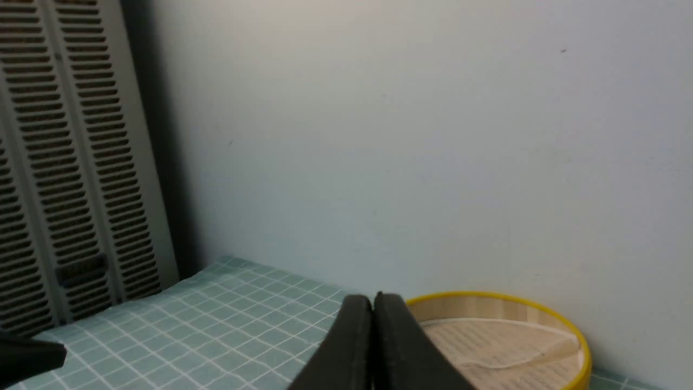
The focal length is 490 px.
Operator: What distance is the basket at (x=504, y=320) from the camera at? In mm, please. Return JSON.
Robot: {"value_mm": 675}
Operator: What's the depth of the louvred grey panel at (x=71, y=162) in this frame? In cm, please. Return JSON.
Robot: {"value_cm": 93}
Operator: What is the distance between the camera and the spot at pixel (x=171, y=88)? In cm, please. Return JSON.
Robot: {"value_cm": 110}
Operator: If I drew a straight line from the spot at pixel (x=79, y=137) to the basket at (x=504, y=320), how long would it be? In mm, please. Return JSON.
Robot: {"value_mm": 825}
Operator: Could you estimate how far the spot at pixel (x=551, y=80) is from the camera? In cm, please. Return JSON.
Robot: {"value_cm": 56}
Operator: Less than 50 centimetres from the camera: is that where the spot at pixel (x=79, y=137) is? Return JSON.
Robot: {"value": false}
